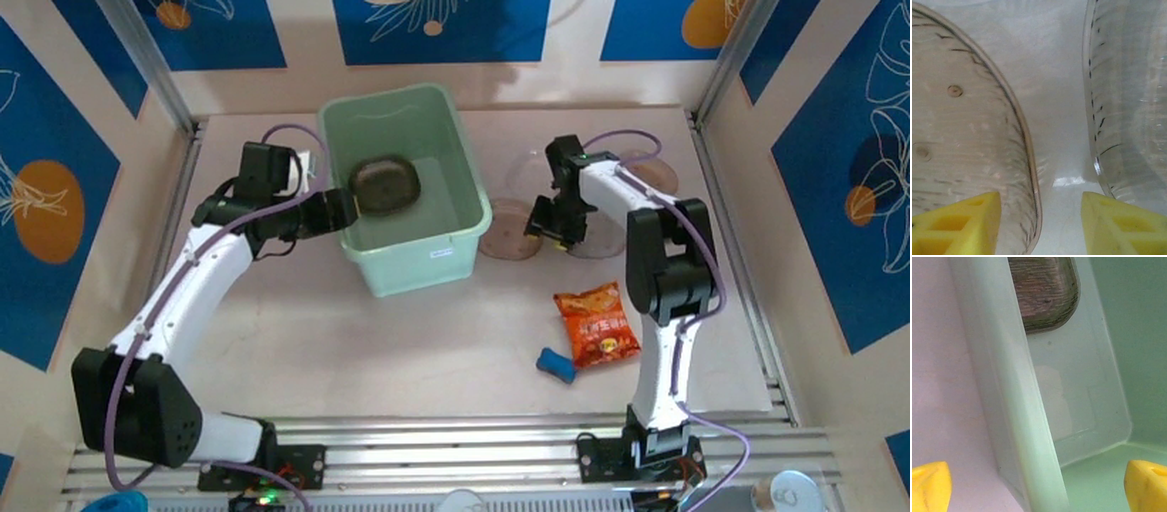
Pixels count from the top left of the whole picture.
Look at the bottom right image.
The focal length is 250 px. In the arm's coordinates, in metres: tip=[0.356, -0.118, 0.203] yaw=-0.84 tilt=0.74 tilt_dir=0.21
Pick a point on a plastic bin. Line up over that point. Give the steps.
Plastic bin: at (996, 370)
Where the gripper would land: (1037, 473)
Offset right in the picture ≈ -0.016 m
Offset up in the picture ≈ 0.039 m
Picture right, in the arm's axes = (cos(yaw), sin(yaw)) = (cos(-0.84), sin(-0.84)) = (0.667, -0.745)
Picture up, in the arm's axes = (-sin(yaw), cos(yaw)) = (0.745, 0.667)
Move = offset right × picture right + offset up × picture up = -0.016 × (0.667, -0.745) + 0.039 × (0.745, 0.667) = (0.018, 0.038) m
Goal = tip + move = (0.356, -0.118) + (0.018, 0.038) = (0.374, -0.080) m
Length of the move = √(0.018² + 0.038²) = 0.042 m
Lined up before moving (within 0.02 m)? 0.042 ≥ 0.02, so no
